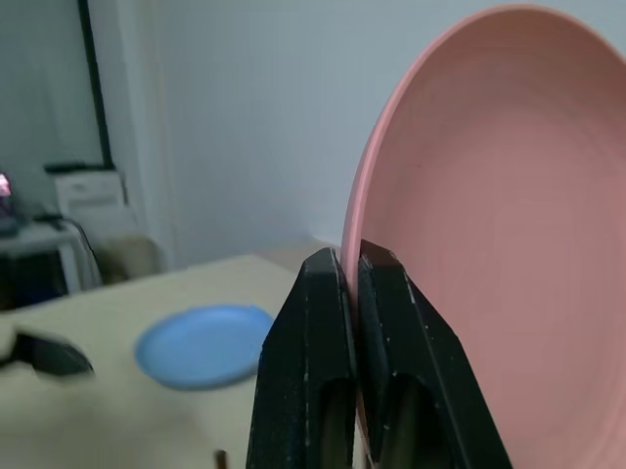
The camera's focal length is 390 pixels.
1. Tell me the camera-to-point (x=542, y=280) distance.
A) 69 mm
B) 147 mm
B
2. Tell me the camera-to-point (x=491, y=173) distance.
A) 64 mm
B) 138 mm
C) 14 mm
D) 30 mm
B
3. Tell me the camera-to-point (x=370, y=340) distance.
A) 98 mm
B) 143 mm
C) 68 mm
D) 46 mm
C
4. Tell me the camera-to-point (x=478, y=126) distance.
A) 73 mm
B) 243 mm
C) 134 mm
C
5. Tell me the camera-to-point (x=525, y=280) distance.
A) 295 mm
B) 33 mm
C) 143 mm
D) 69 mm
C
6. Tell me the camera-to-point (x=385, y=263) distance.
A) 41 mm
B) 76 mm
B
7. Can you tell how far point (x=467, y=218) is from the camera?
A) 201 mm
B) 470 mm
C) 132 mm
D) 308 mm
C
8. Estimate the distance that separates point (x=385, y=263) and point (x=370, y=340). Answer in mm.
16 mm
